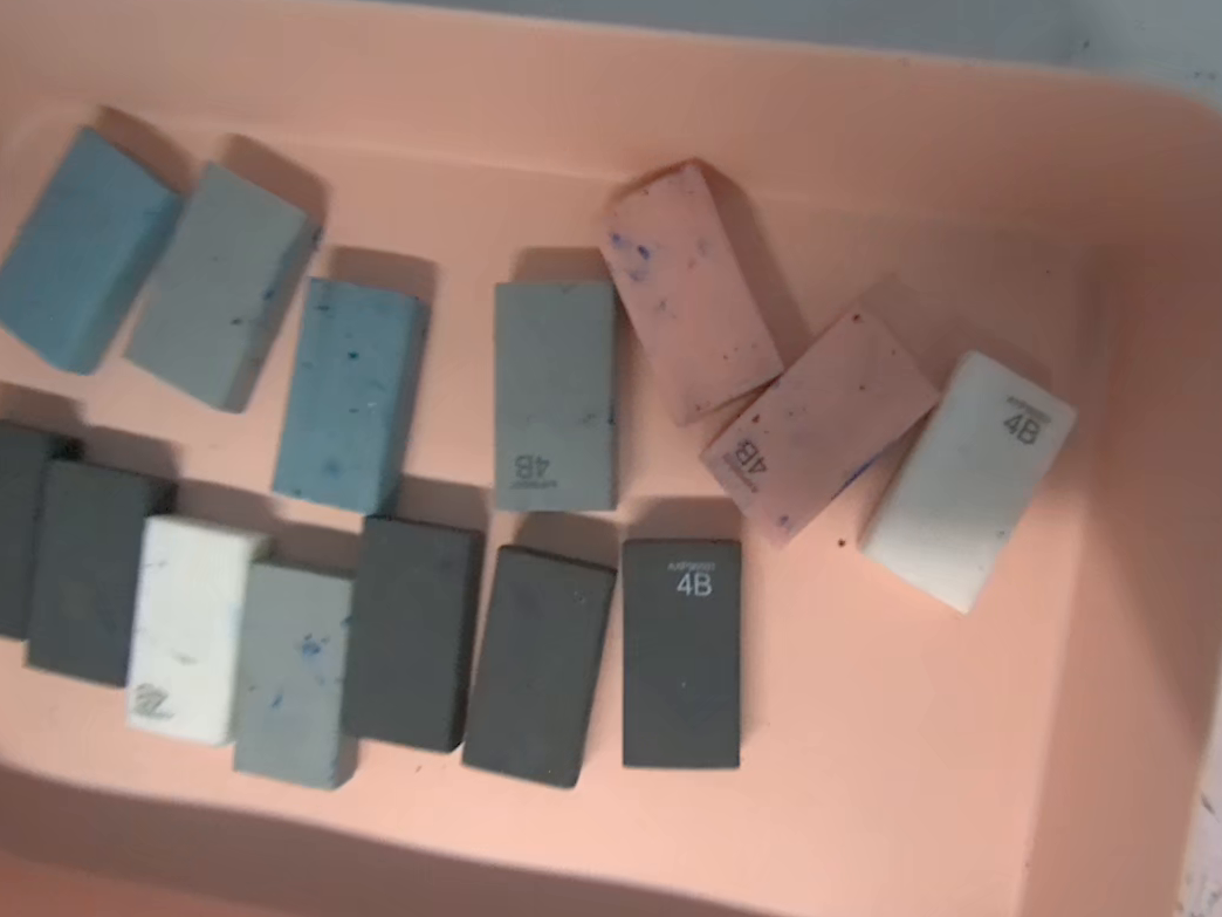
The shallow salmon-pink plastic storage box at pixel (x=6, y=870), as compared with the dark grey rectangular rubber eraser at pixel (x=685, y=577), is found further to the left in the image.
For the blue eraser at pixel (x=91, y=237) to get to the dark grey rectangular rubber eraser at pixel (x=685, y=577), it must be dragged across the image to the right.
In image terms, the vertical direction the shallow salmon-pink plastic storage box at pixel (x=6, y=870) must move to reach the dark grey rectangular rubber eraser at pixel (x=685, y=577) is up.
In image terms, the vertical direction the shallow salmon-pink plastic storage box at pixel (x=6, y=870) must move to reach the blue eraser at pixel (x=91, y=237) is up.
